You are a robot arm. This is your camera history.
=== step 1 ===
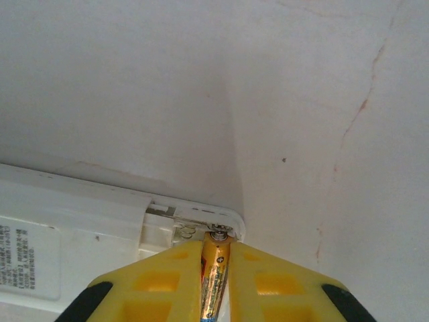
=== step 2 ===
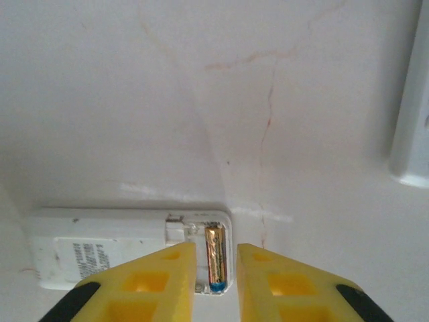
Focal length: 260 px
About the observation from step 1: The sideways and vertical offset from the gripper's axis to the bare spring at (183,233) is 1cm to the left and 1cm up.
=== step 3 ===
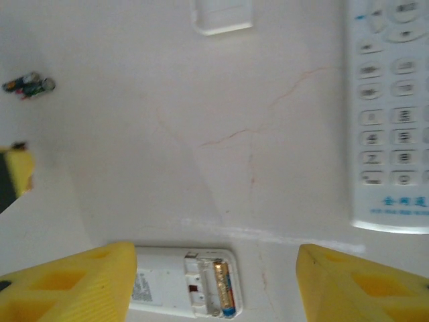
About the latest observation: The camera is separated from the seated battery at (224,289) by 19cm.
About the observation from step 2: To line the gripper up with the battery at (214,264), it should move 0cm to the left and 5cm down.
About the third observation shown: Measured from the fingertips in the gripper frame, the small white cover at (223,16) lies 0cm to the right, 8cm up and 13cm forward.
